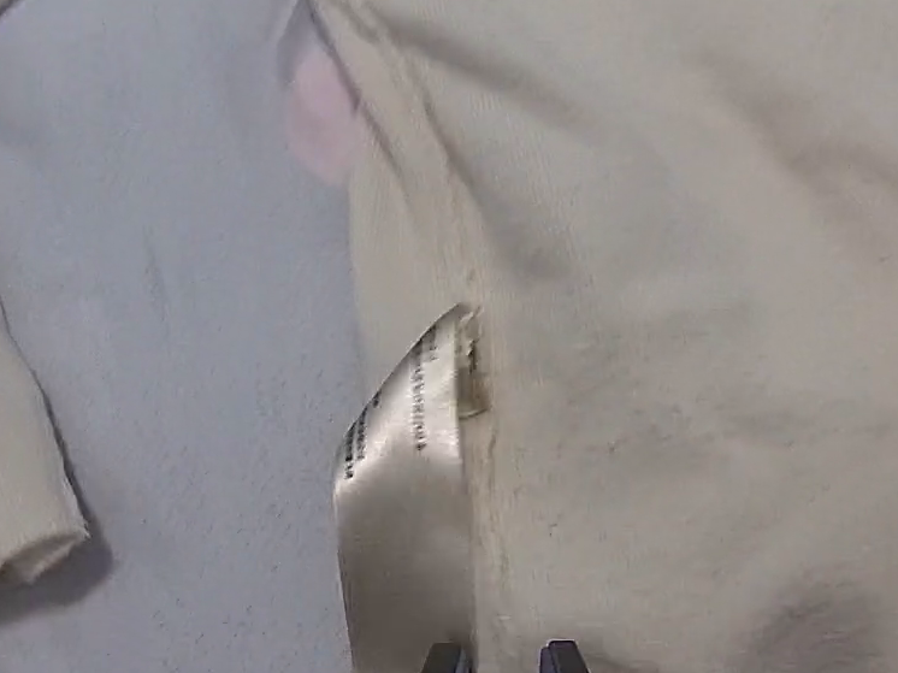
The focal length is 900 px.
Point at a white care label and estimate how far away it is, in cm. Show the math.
Position in the image: (406, 491)
Edge pixels: (333, 497), (468, 500)
Size in pixels = √((468 - 333)² + (500 - 497)²) = 135 px
Actual size ≈ 2.6 cm
Depth = focal length · actual size / size in pixels = 900 · 2.6 / 135 = 17.3 cm
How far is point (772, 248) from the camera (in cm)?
19.5
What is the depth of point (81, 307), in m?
0.192
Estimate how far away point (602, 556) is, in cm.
17.2
